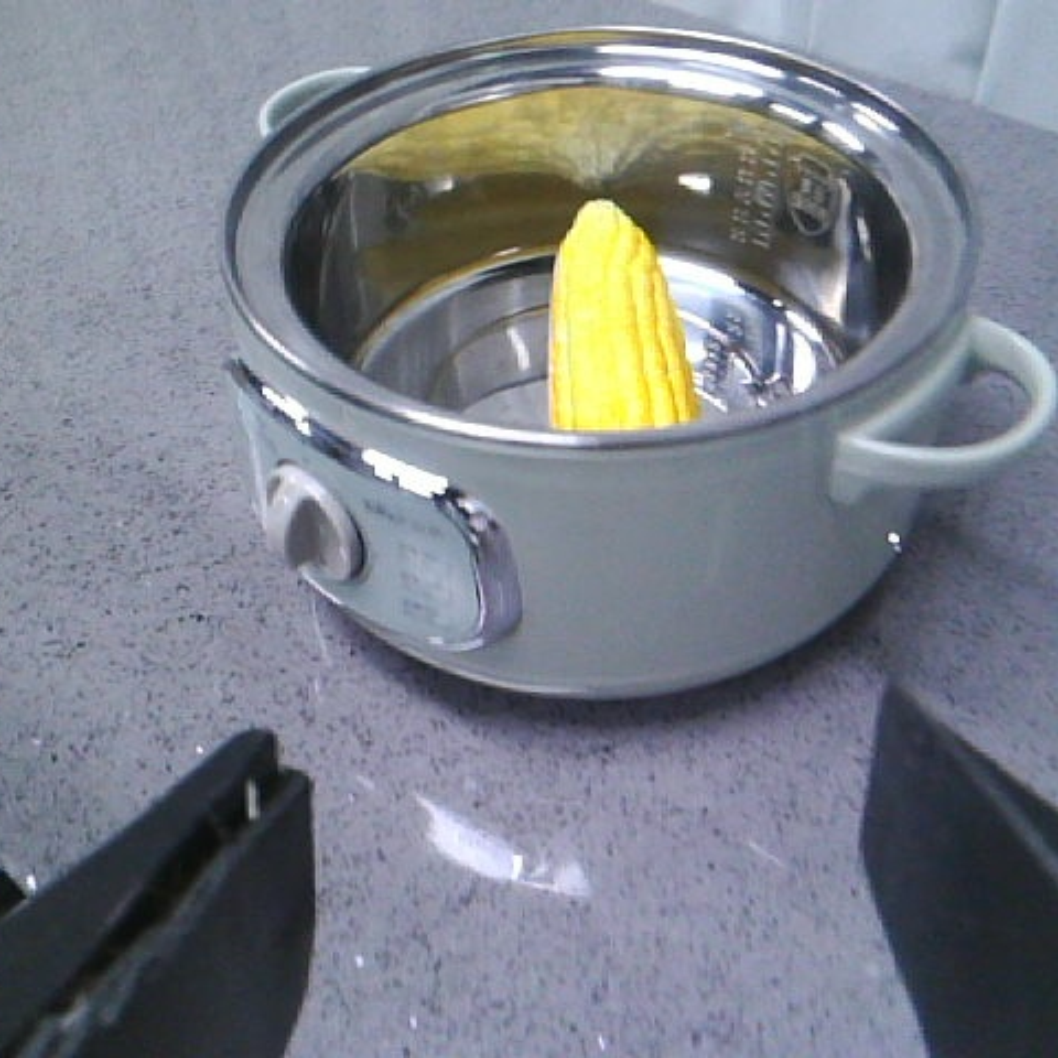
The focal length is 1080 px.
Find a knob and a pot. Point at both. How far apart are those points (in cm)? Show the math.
Knob: at (309, 527), depth ≈ 32.2 cm
Pot: at (545, 560), depth ≈ 30.0 cm
Difference in the image plane ≈ 7.1 cm
Depth difference = 32.2 − 30.0 = 2.2 cm
Total distance = √(difference in the image plane² + depth difference²) = √(7.1² + 2.2²) = 7.4 cm
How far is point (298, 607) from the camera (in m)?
0.415
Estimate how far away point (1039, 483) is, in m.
0.448
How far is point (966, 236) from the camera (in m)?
0.324
